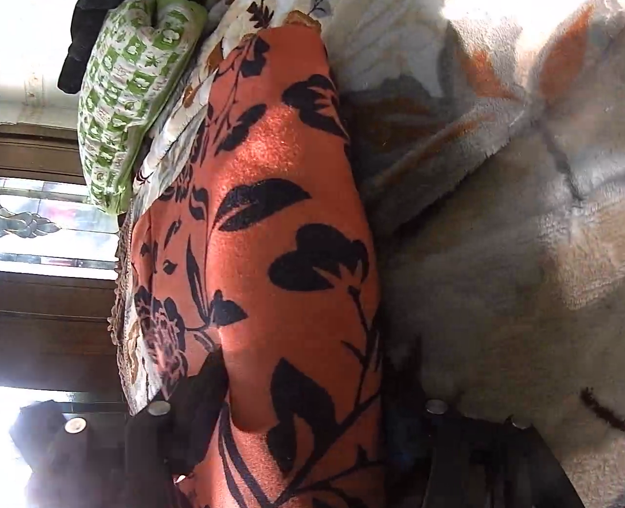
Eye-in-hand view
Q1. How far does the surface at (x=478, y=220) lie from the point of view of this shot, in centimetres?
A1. 8.9 centimetres

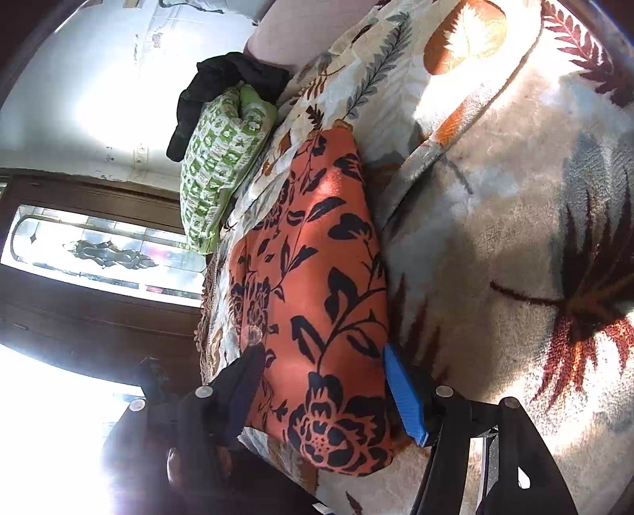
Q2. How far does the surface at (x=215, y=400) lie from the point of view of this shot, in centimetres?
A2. 7.1 centimetres

